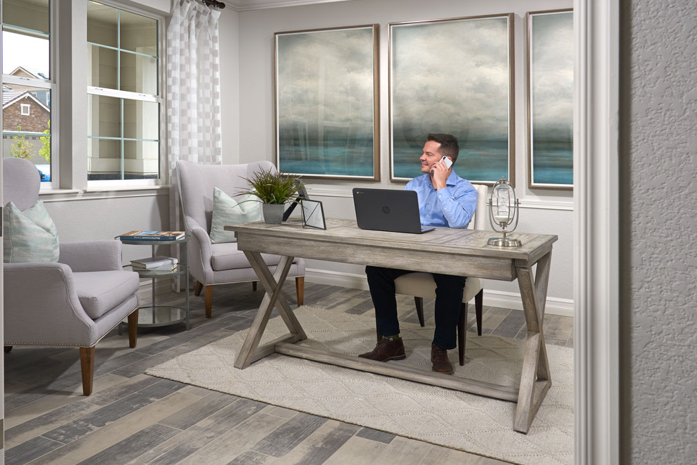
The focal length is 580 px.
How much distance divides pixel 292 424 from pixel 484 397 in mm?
877

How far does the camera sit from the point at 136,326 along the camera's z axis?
332cm

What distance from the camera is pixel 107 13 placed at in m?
4.24

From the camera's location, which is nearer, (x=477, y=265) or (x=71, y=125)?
(x=477, y=265)

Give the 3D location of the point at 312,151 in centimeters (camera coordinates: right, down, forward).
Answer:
(-31, -70, 501)

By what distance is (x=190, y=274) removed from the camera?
4.27 m

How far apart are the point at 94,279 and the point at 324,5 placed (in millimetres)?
3090

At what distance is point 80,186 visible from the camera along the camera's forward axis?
3.94m

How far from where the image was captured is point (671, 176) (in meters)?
0.74

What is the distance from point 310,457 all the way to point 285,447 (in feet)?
0.40

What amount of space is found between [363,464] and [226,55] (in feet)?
13.4

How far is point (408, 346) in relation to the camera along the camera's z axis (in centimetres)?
334

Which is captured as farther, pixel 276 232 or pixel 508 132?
pixel 508 132

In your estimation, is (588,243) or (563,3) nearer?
(588,243)

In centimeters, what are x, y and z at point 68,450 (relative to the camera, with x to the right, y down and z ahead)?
(-101, 78, 210)

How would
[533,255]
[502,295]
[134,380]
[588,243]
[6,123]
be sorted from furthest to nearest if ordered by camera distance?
[502,295] > [6,123] > [134,380] > [533,255] > [588,243]

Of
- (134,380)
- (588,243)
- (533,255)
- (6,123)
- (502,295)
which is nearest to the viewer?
(588,243)

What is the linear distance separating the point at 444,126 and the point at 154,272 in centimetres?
234

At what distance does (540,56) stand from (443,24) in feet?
2.57

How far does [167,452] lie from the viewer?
82.4 inches

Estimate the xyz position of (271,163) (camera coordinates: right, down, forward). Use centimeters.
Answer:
(-63, -57, 475)

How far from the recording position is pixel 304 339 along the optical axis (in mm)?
3416

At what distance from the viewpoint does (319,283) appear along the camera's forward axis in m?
5.13
